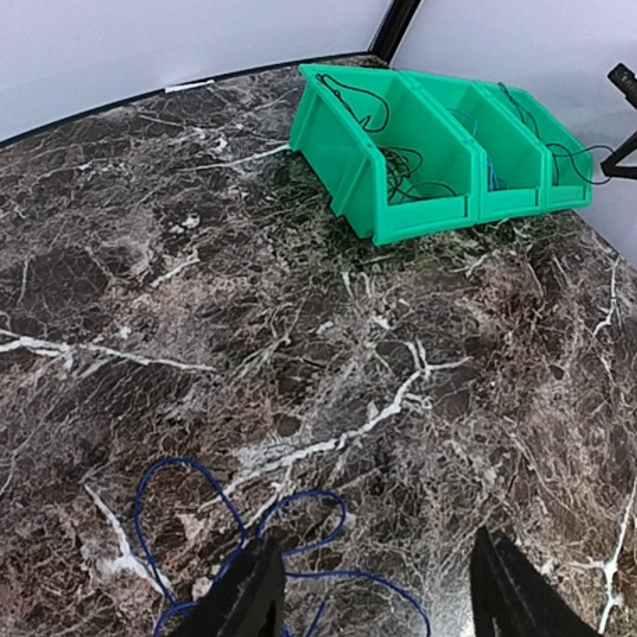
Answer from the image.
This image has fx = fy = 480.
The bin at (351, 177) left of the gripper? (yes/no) yes
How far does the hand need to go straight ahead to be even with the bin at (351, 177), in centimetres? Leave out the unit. 32.6
